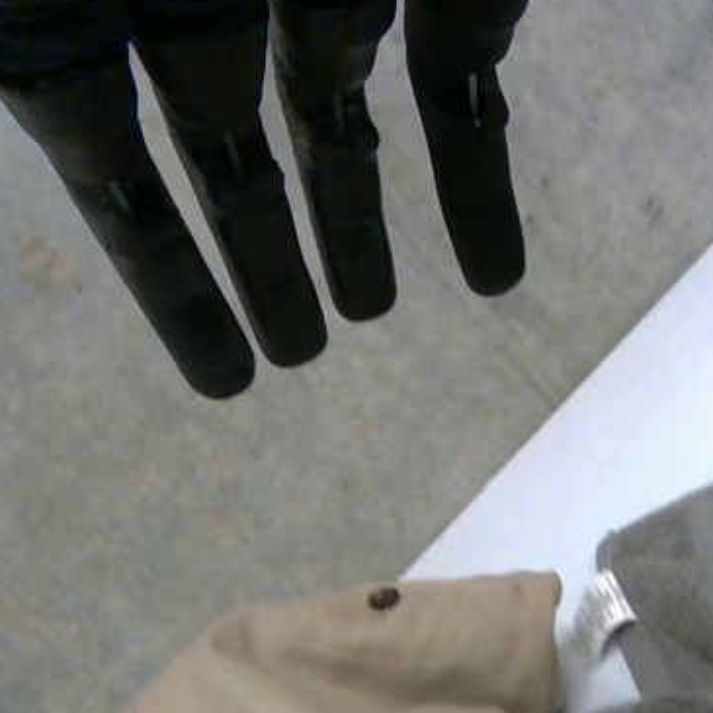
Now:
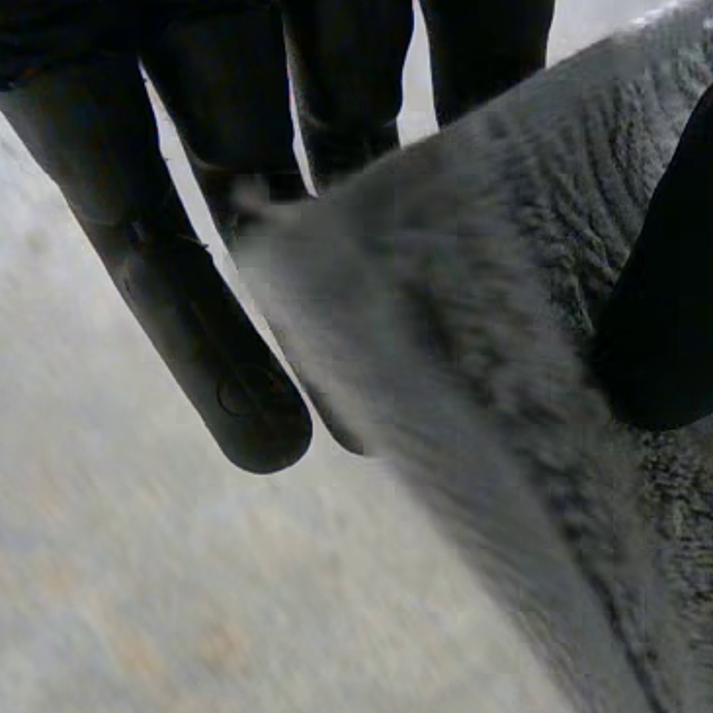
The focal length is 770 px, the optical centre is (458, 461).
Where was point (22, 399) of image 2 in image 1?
out of view
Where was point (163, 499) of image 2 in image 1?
out of view
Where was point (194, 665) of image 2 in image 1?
[20, 280]
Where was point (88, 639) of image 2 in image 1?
out of view
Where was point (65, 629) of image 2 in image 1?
out of view
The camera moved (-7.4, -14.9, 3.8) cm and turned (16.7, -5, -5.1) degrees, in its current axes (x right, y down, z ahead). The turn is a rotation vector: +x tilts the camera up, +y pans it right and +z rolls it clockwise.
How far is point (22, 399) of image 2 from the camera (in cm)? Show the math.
In image 1: out of view, so can't triangulate
Depth by eye ≈ 59.8 cm
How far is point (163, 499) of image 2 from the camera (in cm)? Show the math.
In image 1: out of view, so can't triangulate
Depth by eye ≈ 61.5 cm
